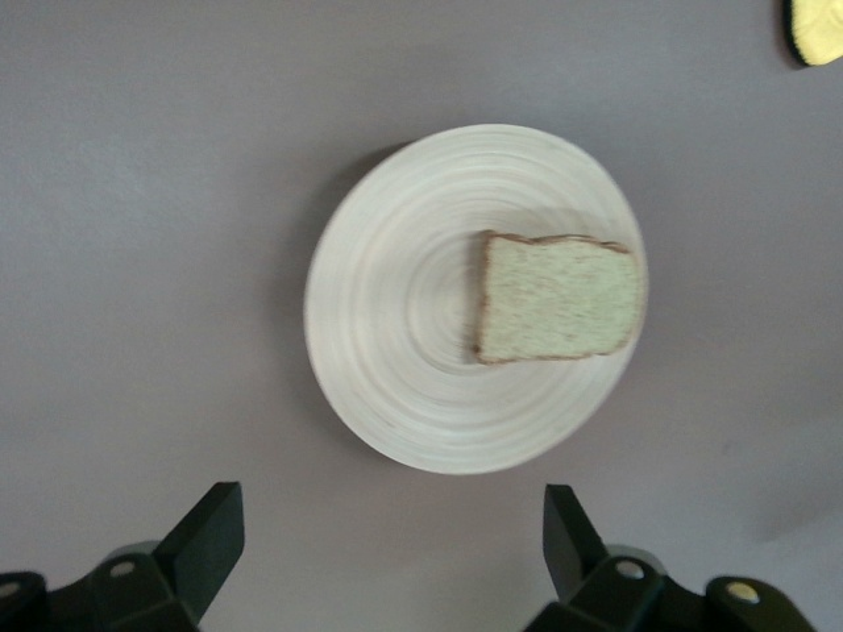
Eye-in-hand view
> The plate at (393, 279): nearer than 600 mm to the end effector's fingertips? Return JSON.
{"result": true}
